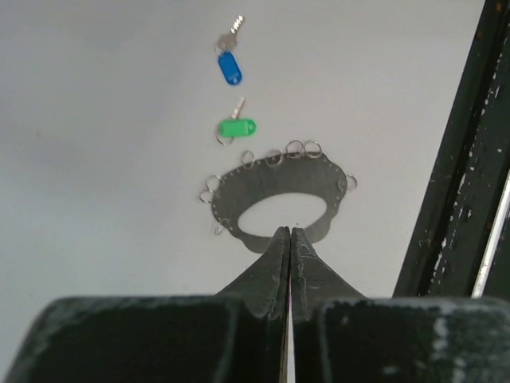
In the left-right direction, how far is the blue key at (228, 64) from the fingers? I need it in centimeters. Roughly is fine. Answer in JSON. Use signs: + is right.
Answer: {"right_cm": -8}
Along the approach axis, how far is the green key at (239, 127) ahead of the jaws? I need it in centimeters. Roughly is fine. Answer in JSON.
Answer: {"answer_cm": 26}
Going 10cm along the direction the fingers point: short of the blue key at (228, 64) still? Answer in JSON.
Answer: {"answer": true}
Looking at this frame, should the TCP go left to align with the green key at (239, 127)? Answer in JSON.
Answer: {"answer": true}
